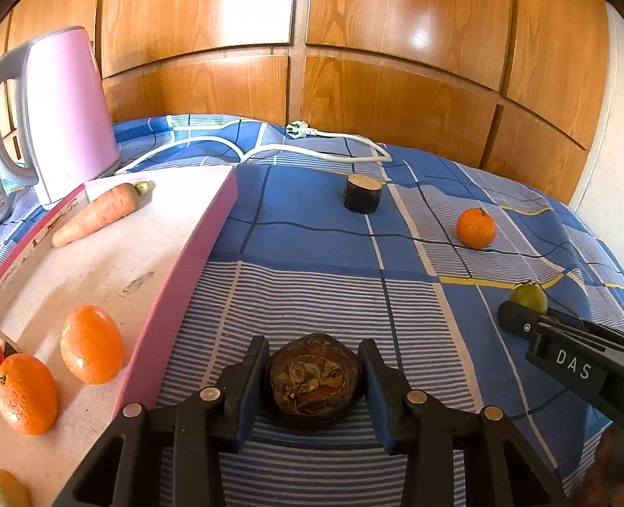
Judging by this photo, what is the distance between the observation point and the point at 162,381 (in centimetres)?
9.5

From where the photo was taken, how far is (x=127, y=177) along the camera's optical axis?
206 millimetres

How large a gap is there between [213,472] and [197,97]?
0.492 meters

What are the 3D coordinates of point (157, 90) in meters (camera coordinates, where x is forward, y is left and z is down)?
(0.349, 0.271, -0.299)

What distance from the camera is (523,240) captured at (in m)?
0.246

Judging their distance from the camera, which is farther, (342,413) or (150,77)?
(150,77)

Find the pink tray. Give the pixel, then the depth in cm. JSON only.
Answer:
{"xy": [194, 250], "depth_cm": 13.5}

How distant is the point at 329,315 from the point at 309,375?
5.6cm

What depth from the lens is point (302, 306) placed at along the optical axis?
0.481ft

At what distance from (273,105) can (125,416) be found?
0.452m

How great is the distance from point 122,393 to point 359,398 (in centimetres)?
8.9

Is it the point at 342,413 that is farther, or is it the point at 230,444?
the point at 342,413

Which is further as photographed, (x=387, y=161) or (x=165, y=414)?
(x=387, y=161)

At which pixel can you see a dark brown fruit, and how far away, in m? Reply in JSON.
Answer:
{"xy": [313, 380], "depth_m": 0.089}

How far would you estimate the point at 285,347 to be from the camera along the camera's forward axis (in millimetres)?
100

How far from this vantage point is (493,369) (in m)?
0.117

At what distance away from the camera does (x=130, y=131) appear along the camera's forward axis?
36.3cm

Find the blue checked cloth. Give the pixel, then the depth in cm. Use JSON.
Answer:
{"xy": [314, 250], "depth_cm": 18.8}

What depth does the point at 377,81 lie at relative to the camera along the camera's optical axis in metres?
0.367

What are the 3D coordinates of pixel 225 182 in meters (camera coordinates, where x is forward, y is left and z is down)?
(0.186, 0.064, -0.054)

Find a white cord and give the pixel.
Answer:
(336, 158)
